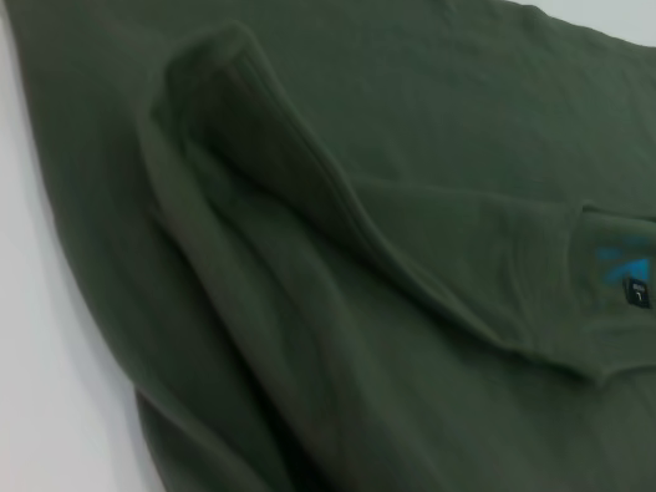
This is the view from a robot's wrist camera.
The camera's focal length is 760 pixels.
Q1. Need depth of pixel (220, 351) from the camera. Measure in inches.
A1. 9.0in

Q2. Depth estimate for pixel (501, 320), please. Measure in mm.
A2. 303mm

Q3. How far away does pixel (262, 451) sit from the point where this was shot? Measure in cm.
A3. 21.3cm

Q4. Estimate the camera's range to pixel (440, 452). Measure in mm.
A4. 246mm

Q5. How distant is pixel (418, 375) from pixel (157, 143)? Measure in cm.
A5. 11.8cm

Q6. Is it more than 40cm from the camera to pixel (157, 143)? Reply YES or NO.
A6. NO

